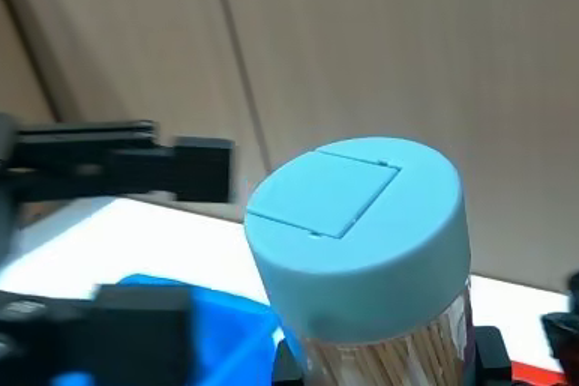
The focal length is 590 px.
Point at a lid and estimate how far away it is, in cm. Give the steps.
Pixel: (357, 236)
Opposite edges: (253, 255), (466, 225)
Apparent size = sqrt((466 - 253)**2 + (255 - 225)**2) = 215 px
Real size ~ 4.1 cm
Depth = focal length * real size / apparent size = 590 * 4.1 / 215 = 11.3 cm
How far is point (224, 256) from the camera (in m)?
0.677
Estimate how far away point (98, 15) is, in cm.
69.6
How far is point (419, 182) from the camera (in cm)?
12.2
